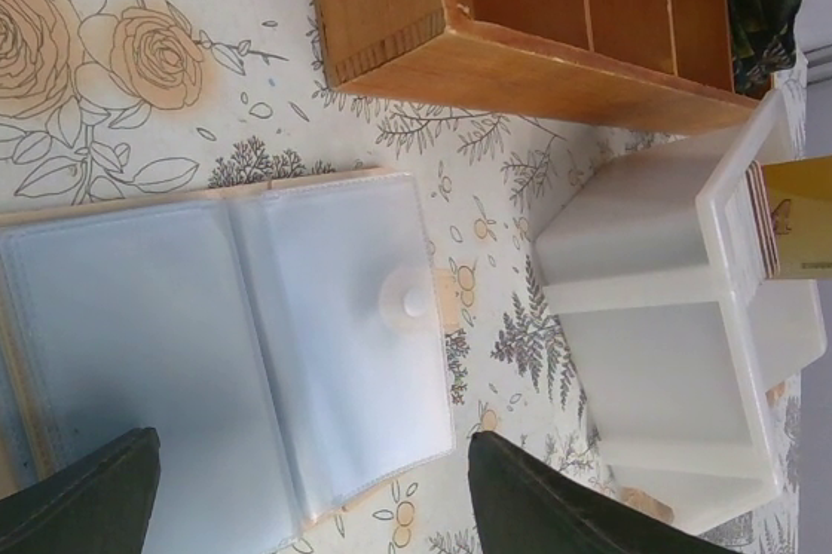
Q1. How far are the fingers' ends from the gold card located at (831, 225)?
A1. 26.7cm

